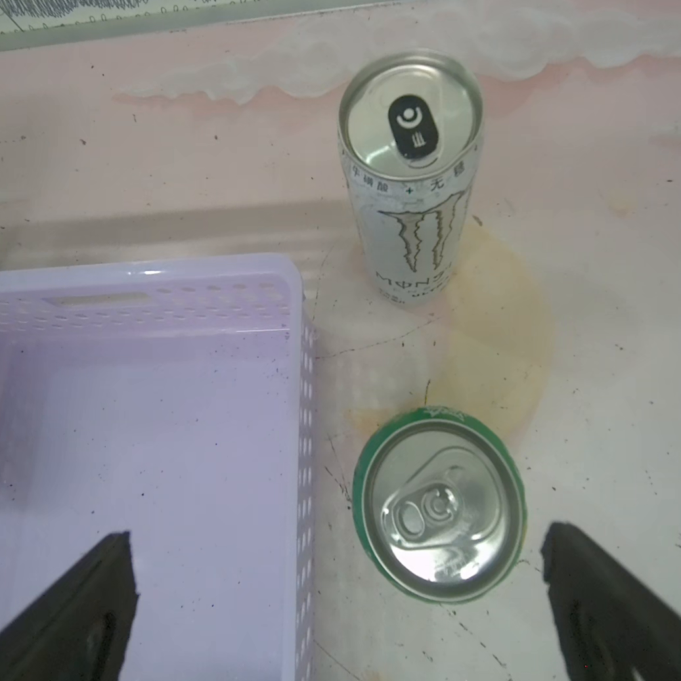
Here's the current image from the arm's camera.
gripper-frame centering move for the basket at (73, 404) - left: 7.3 inches and down: 4.3 inches
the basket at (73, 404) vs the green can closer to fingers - the green can
